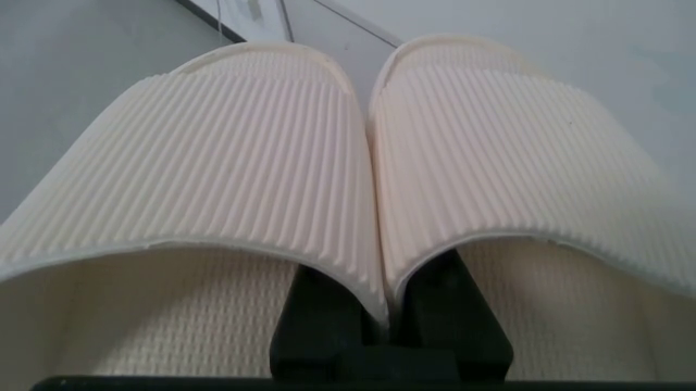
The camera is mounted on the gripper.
depth to the spot at (114, 38) = 154 cm.
the spot at (90, 22) depth (from camera) = 157 cm.
the spot at (117, 87) depth = 146 cm.
the spot at (166, 35) camera range = 153 cm.
depth reading for the spot at (67, 103) = 142 cm.
the spot at (49, 95) camera distance = 142 cm.
the spot at (89, 103) depth value = 143 cm.
true distance the spot at (89, 103) to the spot at (49, 95) = 15 cm.
